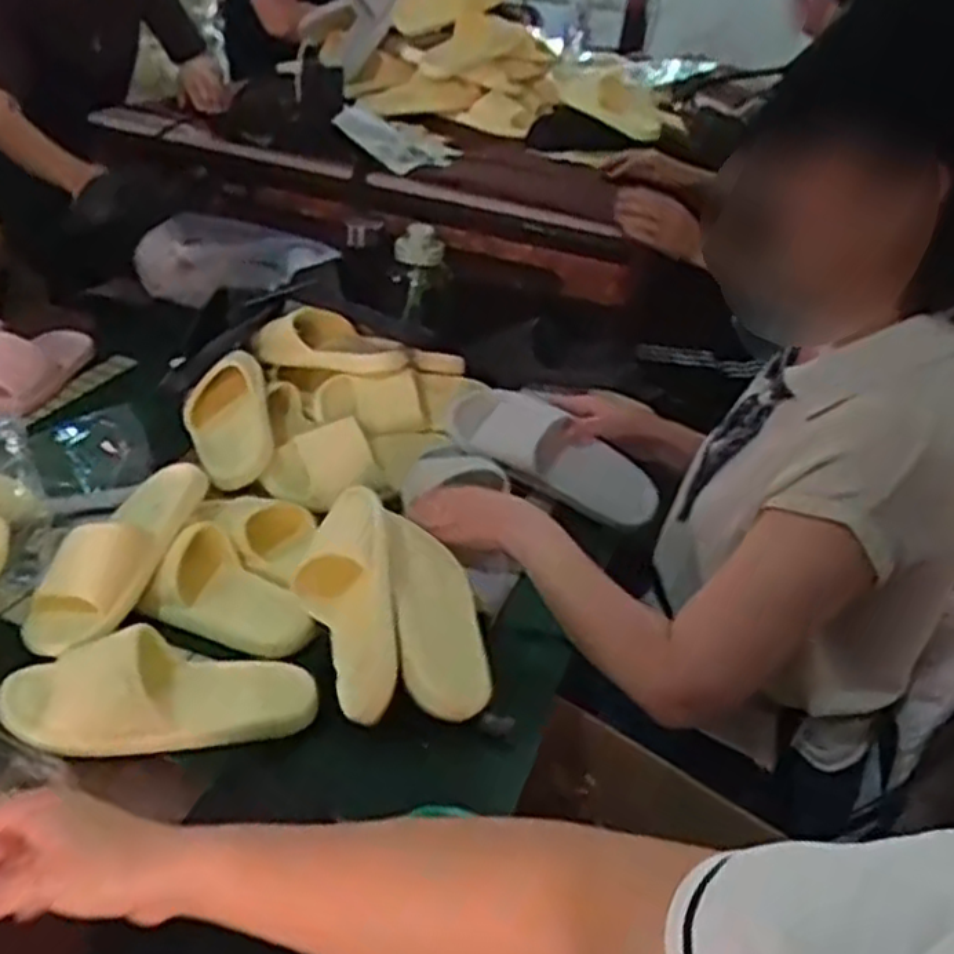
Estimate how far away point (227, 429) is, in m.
1.107
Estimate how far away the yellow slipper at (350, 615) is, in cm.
83.5
